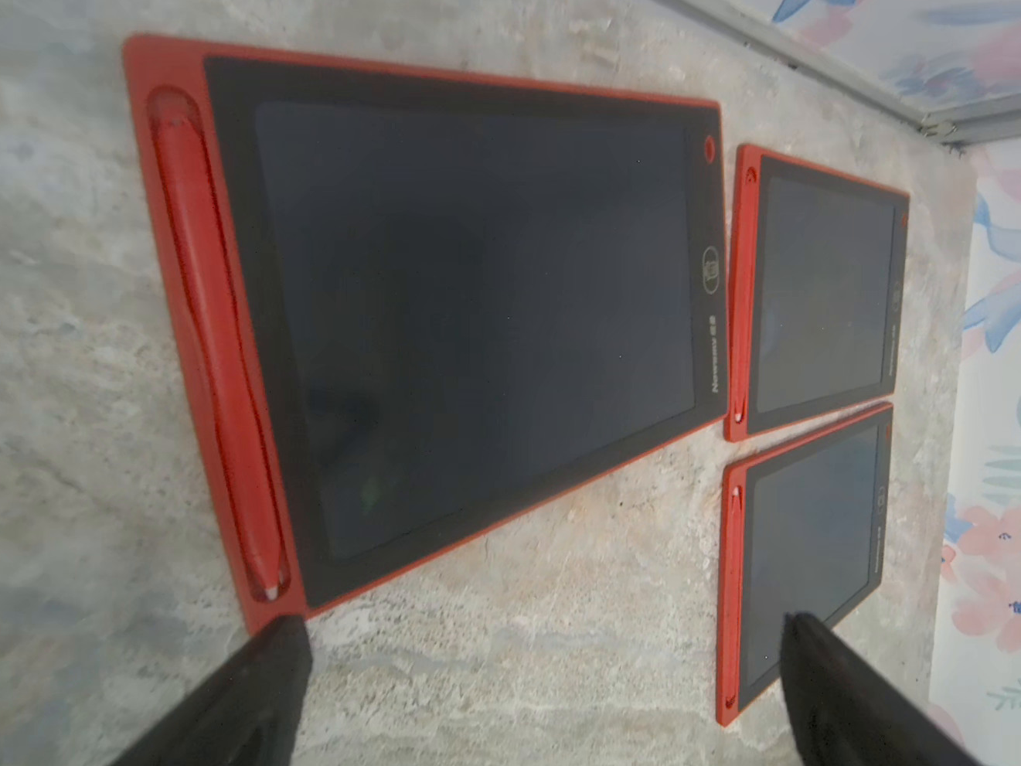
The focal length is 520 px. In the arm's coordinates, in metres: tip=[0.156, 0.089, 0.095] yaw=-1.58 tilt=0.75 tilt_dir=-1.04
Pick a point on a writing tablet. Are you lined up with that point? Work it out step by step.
Writing tablet: pixel (801, 495)
Where the gripper would land, going straight down: (379, 495)
Gap right in the image: about 0.271 m
Gap up in the image: about -0.068 m
Image right, in the arm's axes = (cos(yaw), sin(yaw)) = (cos(-1.58), sin(-1.58)) = (-0.009, -1.000)
Image up, in the arm's axes = (-sin(yaw), cos(yaw)) = (1.000, -0.009)
Move = gap right * image right + gap up * image up = 0.271 * (-0.009, -1.000) + (-0.068) * (1.000, -0.009) = (-0.070, -0.270) m
Target = tip + move = (0.156, 0.089) + (-0.070, -0.270) = (0.086, -0.181) m
Distance to move = sqrt((-0.070)^2 + (-0.270)^2) = 0.279 m
Lined up (within 0.02 m)? 0.279 >= 0.02, so no
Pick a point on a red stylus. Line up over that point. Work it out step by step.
Red stylus: pixel (173, 112)
Where the gripper would land, going straight down: (379, 495)
Gap right in the image: about -0.045 m
Gap up in the image: about 0.098 m
Image right, in the arm's axes = (cos(yaw), sin(yaw)) = (cos(-1.58), sin(-1.58)) = (-0.009, -1.000)
Image up, in the arm's axes = (-sin(yaw), cos(yaw)) = (1.000, -0.009)
Move = gap right * image right + gap up * image up = -0.045 * (-0.009, -1.000) + 0.098 * (1.000, -0.009) = (0.098, 0.044) m
Target = tip + move = (0.156, 0.089) + (0.098, 0.044) = (0.254, 0.133) m
Distance to move = sqrt(0.098^2 + 0.044^2) = 0.107 m
Already lined up (within 0.02 m)? 0.107 >= 0.02, so no
